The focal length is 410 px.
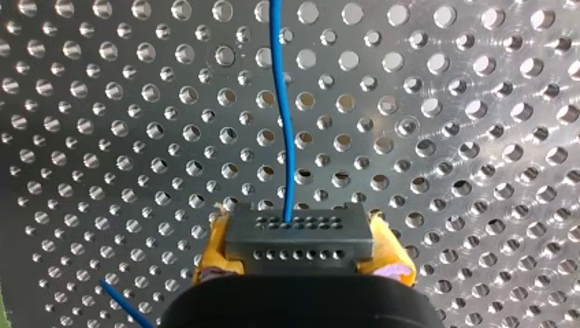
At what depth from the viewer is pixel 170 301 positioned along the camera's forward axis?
0.871 feet

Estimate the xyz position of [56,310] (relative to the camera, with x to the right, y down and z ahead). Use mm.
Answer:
(-161, 93, 284)

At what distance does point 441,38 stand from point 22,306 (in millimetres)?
314

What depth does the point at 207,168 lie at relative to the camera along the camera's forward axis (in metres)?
0.23

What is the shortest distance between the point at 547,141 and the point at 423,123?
0.06 m

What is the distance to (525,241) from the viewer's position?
215 mm

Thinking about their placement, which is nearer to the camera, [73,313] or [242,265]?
[242,265]

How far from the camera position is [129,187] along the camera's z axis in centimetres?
23.8

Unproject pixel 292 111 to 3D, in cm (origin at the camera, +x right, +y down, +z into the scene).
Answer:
(0.0, -3.2, 20.7)

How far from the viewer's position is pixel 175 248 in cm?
24.9

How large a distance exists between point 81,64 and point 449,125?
188mm

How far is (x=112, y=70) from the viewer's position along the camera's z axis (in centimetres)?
21.2

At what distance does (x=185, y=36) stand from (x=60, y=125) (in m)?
0.09

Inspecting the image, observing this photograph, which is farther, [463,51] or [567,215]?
[567,215]

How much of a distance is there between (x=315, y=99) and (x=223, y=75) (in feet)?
0.15

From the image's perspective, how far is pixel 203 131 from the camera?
0.714ft

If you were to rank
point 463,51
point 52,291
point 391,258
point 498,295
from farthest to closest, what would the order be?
point 52,291 → point 498,295 → point 463,51 → point 391,258

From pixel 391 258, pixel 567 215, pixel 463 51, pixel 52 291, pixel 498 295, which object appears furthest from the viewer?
pixel 52 291

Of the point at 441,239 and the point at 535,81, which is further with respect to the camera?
the point at 441,239

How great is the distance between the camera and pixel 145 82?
21.2 centimetres

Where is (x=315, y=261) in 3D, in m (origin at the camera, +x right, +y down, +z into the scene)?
(0.006, 0.023, 0.112)

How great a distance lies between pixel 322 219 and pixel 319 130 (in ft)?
0.32

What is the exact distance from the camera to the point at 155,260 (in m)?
0.26
